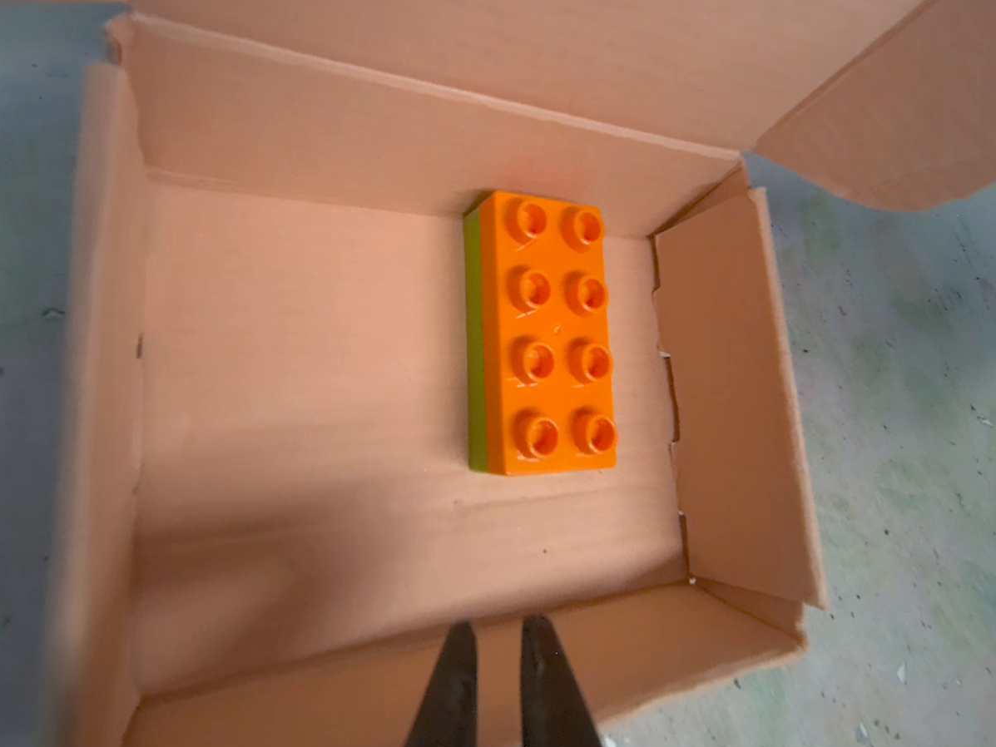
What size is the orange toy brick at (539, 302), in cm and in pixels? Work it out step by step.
True span: about 6.5 cm
Edges: (537, 197), (544, 472)
Span in the image = sqrt((544 - 537)^2 + (472 - 197)^2) = 275 px
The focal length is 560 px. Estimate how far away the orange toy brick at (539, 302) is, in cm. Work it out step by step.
Depth = focal length * true span / span in the image = 560 * 6.5 / 275 = 13.2 cm
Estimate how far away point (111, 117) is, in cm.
9.2
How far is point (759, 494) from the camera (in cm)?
15.0
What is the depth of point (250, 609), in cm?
11.6
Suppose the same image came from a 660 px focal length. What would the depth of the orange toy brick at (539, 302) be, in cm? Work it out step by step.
Depth = focal length * true span / span in the image = 660 * 6.5 / 275 = 15.6 cm
